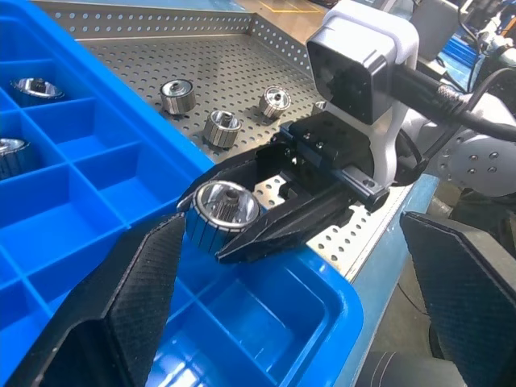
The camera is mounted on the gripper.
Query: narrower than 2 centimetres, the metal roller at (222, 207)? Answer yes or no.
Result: No.
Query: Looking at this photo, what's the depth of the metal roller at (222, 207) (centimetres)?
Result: 15.5 centimetres.
